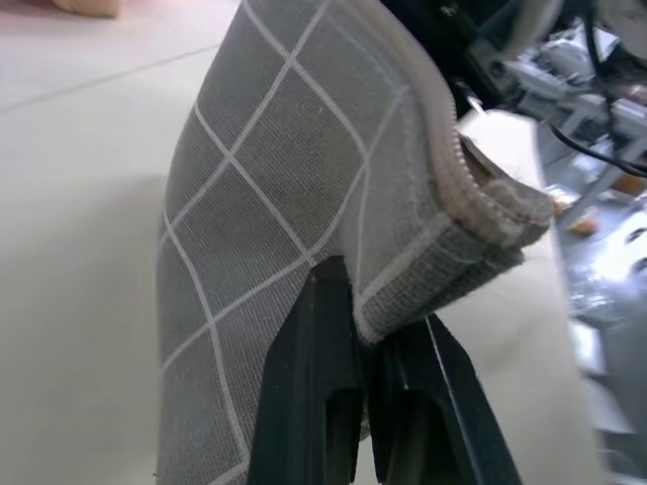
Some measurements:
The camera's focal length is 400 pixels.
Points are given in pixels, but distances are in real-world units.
Between the point at (284, 228) and the point at (400, 356), what's the distance? Roughly is fine.
=> around 0.06 meters
Depth estimate for the point at (284, 228), please. Roughly is fine.
=> around 0.11 meters
Please tell me the depth of the point at (400, 356) as seen from the camera. Roughly is fine.
=> around 0.06 meters
How far from the point at (240, 378) is the point at (304, 18)? Roughly is fine.
=> around 0.10 meters
Give me the depth of the point at (304, 136). Roughly is fine.
=> around 0.11 meters
